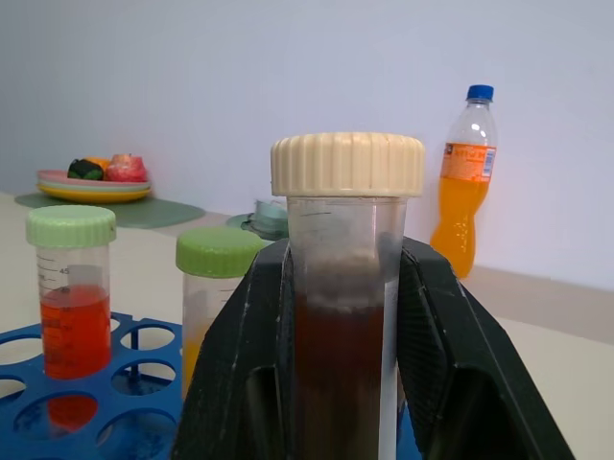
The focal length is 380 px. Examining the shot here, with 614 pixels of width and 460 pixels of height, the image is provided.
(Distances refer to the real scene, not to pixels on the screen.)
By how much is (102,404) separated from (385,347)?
0.444 feet

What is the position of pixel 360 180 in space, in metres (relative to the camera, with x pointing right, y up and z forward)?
(0.011, 0.009, 0.072)

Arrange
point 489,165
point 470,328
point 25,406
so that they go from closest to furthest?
point 470,328, point 25,406, point 489,165

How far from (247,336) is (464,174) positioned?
46.6 centimetres

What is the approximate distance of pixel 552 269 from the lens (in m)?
0.53

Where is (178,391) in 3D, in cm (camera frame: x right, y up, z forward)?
(-5.6, -7.4, 17.1)

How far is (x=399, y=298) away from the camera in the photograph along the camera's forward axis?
0.08 m

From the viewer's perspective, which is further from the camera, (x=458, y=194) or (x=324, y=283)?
(x=458, y=194)

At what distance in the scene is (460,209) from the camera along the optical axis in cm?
48.4

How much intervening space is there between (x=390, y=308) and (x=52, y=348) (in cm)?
16.3

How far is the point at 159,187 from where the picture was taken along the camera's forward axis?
0.78 m

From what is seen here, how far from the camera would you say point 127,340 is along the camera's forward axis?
0.23 meters

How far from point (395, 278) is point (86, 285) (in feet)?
0.48

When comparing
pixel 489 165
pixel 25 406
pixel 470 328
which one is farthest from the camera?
pixel 489 165

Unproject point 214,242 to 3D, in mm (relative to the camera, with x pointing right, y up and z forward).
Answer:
(-34, -5, 146)

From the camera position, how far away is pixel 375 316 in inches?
3.12

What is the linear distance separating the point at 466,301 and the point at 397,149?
0.03 m

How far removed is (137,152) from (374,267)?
2.669ft

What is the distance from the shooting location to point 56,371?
17.0 centimetres

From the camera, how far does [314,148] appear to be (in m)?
0.07

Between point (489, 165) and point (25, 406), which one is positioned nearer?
point (25, 406)

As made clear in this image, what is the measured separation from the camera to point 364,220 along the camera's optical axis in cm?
7.7
